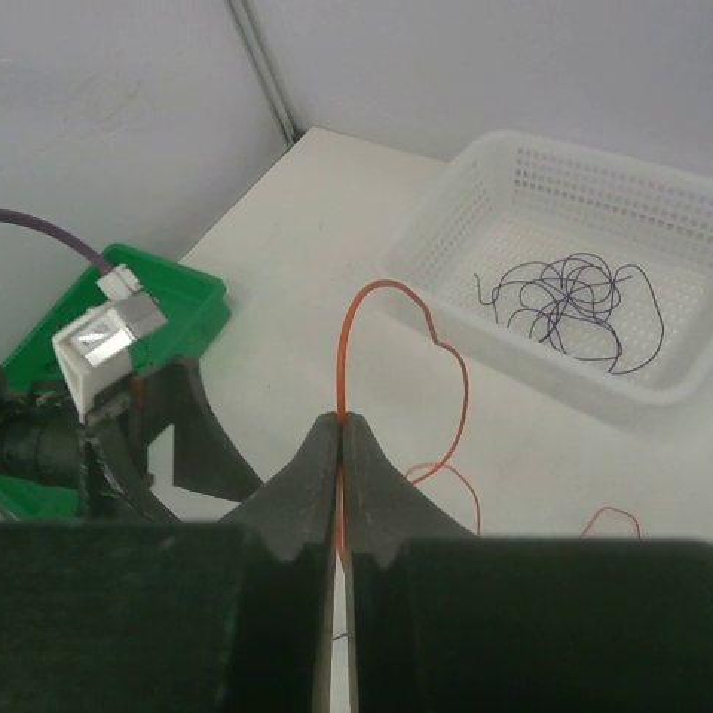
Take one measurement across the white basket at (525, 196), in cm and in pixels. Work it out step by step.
Physical span ≈ 26.9 cm
Edge pixels: (525, 380), (629, 159)
Span in pixels = √((629 - 525)² + (380 - 159)²) = 244 px
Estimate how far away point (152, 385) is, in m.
0.379
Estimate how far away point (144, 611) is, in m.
0.031
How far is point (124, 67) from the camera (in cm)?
78.4
